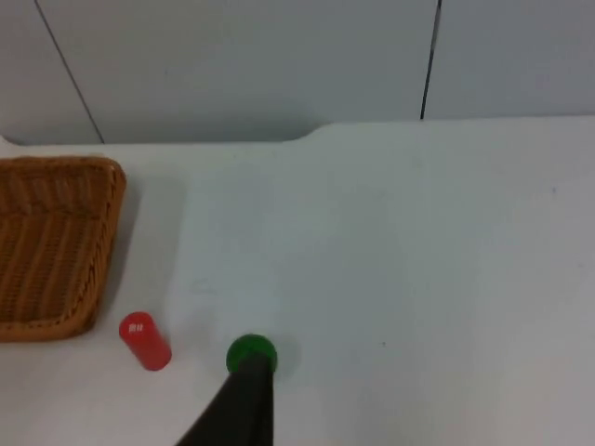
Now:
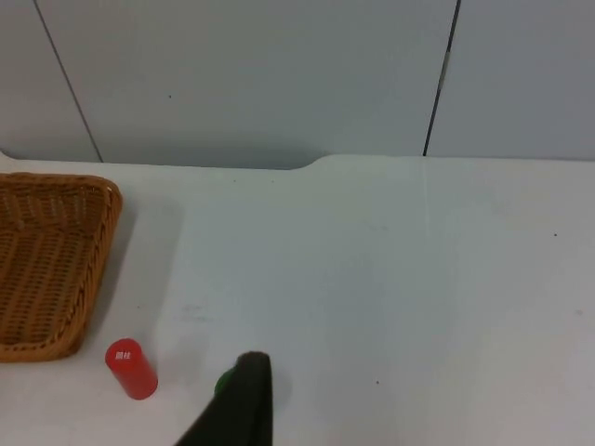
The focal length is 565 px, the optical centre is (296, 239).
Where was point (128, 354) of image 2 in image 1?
[141, 327]
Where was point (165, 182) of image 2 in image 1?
[167, 160]
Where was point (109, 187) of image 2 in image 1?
[112, 166]
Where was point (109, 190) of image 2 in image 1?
[112, 169]
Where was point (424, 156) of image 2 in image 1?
[421, 120]
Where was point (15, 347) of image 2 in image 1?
[31, 325]
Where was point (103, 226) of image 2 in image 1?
[108, 205]
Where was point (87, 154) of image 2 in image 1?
[89, 136]
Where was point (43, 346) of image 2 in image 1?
[58, 322]
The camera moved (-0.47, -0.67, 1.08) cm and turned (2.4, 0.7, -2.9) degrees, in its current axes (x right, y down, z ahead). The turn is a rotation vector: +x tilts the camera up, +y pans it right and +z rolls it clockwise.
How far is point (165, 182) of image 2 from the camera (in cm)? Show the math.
In image 1: (167, 160)
Lens distortion: small
Without the rotation = (167, 160) rotated by (-2.4, -0.7, 2.9) degrees = (164, 177)
Parallax in y = 177 - 182 = -5 px, too small to triangulate
Depth ≈ 67.6 cm
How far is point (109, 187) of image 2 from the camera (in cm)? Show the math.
In image 1: (112, 166)
Lens distortion: small
Without the rotation = (112, 166) rotated by (-2.4, -0.7, 2.9) degrees = (109, 180)
Parallax in y = 180 - 187 = -7 px, too small to triangulate
Depth ≈ 57.7 cm
